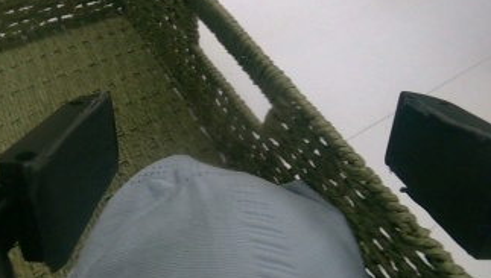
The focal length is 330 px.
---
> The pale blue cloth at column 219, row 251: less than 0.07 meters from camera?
No
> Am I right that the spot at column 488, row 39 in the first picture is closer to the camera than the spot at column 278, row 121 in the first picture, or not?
No
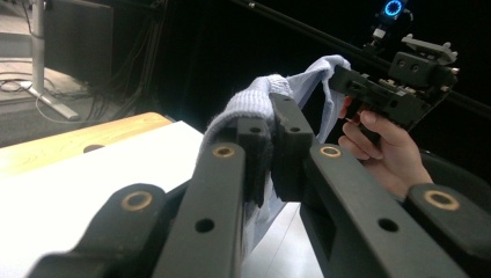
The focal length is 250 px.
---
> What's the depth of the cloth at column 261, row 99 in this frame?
Approximately 0.107 meters
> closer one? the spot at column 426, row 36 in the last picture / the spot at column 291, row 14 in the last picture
The spot at column 426, row 36 in the last picture
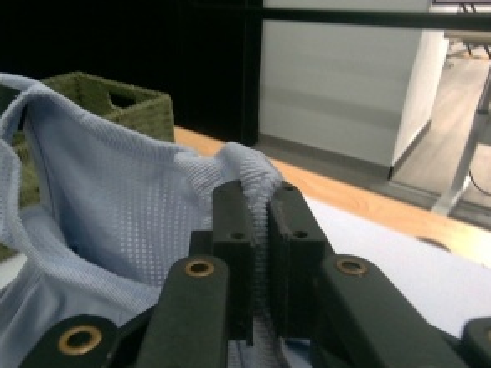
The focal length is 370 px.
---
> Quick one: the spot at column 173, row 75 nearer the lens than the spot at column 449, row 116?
Yes
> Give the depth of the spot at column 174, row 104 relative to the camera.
Approximately 1.723 meters
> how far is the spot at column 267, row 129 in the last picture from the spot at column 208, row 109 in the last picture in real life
Approximately 0.443 meters
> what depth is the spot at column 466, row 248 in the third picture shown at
Approximately 0.446 meters
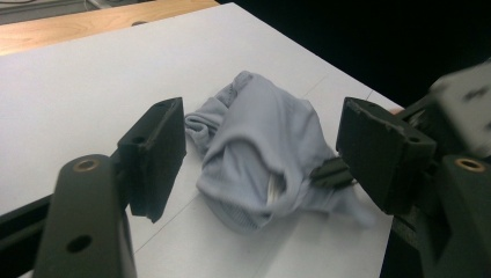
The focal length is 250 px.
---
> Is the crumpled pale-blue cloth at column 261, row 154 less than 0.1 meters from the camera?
No
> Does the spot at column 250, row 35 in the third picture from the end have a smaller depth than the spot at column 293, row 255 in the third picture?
No
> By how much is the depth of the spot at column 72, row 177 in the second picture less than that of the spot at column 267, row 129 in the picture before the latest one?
1.666 meters
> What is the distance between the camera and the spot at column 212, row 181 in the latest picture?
Approximately 0.230 meters
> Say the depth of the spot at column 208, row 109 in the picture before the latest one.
Approximately 1.757 meters
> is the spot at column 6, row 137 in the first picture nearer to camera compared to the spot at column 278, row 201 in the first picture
No
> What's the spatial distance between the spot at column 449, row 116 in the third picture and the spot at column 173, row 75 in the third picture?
Approximately 1.881 meters
